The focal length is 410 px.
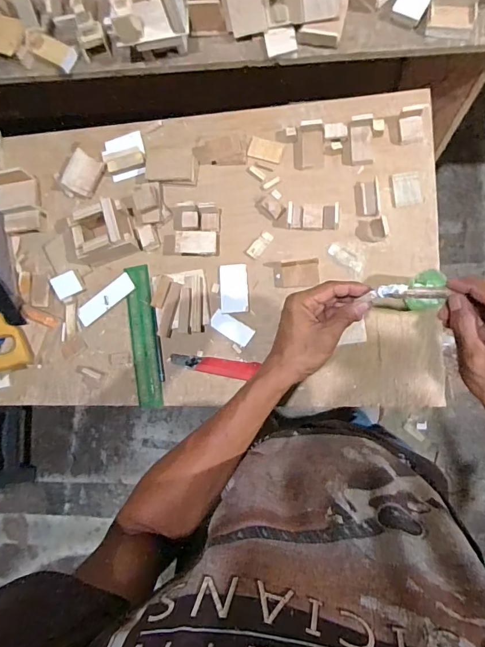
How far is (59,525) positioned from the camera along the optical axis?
1.508 m

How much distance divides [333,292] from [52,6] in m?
0.770

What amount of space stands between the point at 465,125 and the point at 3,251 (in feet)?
5.023

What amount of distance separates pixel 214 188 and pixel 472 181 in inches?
46.44

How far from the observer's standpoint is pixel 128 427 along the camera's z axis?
5.060ft

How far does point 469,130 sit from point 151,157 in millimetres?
1282

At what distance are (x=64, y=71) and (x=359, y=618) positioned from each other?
3.056 feet

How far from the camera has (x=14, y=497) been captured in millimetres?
1550

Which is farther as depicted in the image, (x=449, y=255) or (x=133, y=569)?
(x=449, y=255)

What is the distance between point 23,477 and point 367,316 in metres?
1.500

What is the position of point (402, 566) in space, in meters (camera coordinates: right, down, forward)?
(0.114, 0.173, 0.288)

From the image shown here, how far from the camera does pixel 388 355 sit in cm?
66.9

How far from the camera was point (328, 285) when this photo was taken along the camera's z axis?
0.452 meters

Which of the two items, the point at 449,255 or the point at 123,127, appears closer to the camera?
the point at 123,127

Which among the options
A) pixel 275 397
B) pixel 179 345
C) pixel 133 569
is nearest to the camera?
pixel 133 569

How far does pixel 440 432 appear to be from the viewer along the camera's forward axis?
140.2 centimetres

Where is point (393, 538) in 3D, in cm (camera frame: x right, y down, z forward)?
(11.9, 16.9, 31.8)

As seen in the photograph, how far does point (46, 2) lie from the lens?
75.2cm

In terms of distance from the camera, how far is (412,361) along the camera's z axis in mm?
662

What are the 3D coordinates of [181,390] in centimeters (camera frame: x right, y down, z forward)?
(-10.7, 11.7, 70.8)

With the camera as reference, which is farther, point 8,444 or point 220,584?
point 8,444

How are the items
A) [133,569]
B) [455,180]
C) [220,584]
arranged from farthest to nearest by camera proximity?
[455,180] → [133,569] → [220,584]

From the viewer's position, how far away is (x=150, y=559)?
354mm
